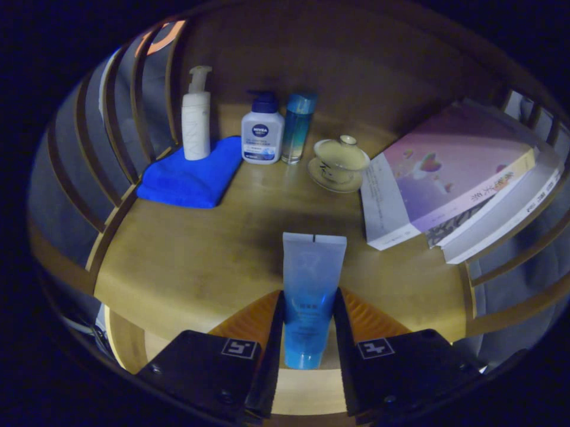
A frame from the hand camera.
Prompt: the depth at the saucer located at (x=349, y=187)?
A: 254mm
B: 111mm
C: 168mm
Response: A

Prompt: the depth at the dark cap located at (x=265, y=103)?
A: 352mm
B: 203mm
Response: B

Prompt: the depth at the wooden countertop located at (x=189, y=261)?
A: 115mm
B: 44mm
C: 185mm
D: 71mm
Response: C

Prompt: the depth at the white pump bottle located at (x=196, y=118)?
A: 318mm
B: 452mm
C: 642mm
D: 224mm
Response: D

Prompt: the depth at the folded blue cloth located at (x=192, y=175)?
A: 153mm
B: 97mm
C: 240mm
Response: C

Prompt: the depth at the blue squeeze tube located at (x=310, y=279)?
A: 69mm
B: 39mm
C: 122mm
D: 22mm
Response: C

